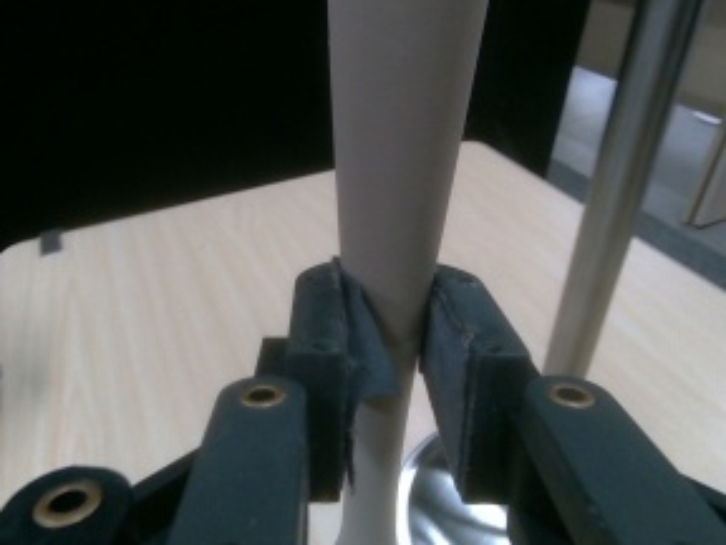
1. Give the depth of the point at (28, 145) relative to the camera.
about 956 mm
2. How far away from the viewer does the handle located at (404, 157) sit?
about 76 mm
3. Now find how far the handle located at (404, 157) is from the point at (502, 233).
about 518 mm
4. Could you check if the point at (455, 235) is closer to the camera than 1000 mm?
yes
